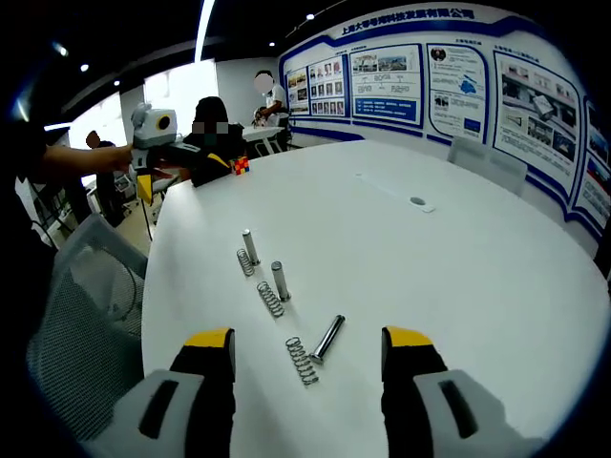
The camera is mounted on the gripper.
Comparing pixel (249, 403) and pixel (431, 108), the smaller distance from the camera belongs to pixel (249, 403).
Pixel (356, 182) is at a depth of 0.528 meters.
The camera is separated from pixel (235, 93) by 3.474 meters.
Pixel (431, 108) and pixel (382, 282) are 2.222 meters apart.
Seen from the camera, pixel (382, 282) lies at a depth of 0.249 meters.
